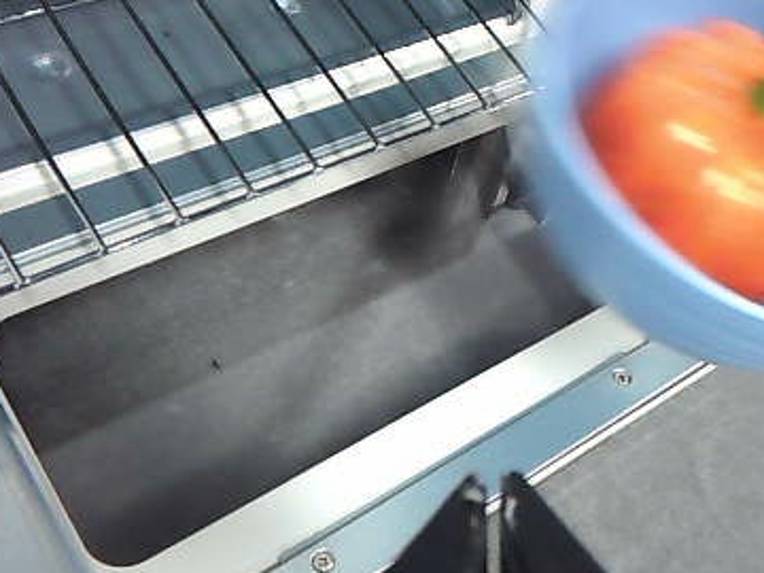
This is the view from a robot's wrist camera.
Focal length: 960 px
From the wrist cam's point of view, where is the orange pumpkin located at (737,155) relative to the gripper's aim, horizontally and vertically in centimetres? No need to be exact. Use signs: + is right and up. 6, 1
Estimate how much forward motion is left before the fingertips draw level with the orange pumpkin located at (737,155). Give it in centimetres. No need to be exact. 13
